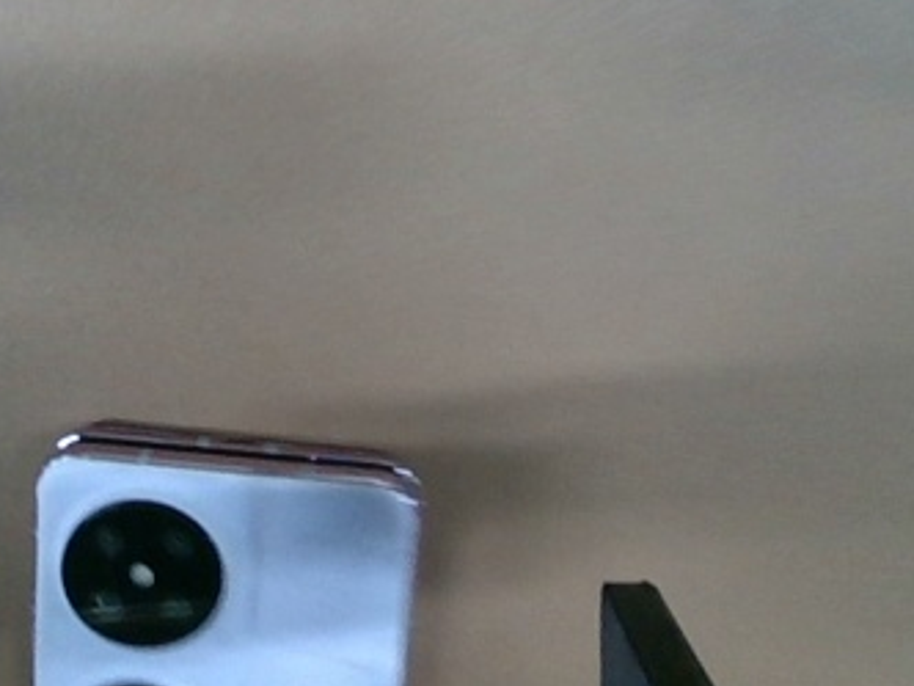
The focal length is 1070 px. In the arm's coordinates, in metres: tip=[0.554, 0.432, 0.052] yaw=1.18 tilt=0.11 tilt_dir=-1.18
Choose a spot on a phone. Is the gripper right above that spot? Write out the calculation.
Phone: pixel (221, 571)
Going straight down, the gripper lands at: (315, 492)
Error right in the picture: about -0.019 m
Error up in the picture: about -0.015 m
Picture right, in the arm's axes = (cos(yaw), sin(yaw)) = (cos(1.18), sin(1.18)) = (0.381, 0.925)
Picture up, in the arm's axes = (-sin(yaw), cos(yaw)) = (-0.925, 0.381)
Move = error right * picture right + error up * picture up = -0.019 * (0.381, 0.925) + (-0.015) * (-0.925, 0.381) = (0.007, -0.023) m
Goal = tip + move = (0.554, 0.432) + (0.007, -0.023) = (0.561, 0.409) m
Distance to move = sqrt(0.007^2 + (-0.023)^2) = 0.024 m
Lined up (within 0.02 m)? 0.024 >= 0.02, so no
